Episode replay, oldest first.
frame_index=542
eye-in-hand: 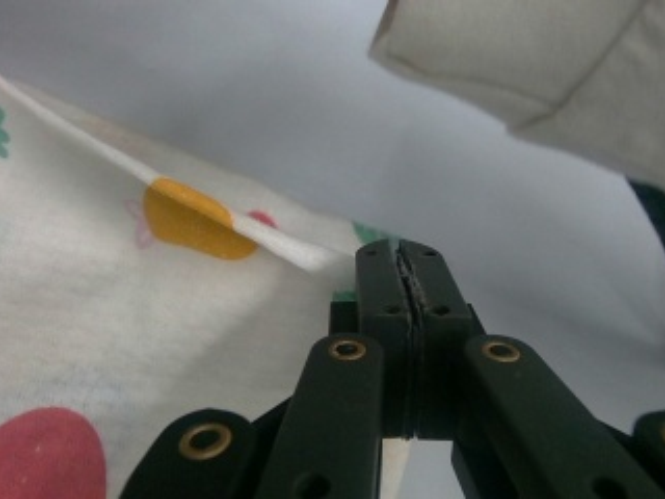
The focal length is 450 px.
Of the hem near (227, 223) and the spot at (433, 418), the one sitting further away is the hem near (227, 223).
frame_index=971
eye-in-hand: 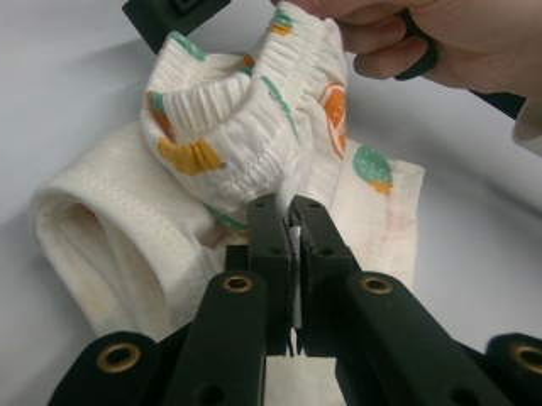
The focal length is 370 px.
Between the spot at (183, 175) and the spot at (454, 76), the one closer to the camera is the spot at (183, 175).
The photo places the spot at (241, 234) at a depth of 10.5 centimetres.
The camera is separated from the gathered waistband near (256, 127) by 9.5 centimetres.
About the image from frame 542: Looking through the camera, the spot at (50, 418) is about 10.6 centimetres away.
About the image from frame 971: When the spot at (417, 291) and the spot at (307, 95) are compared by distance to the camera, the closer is the spot at (307, 95).
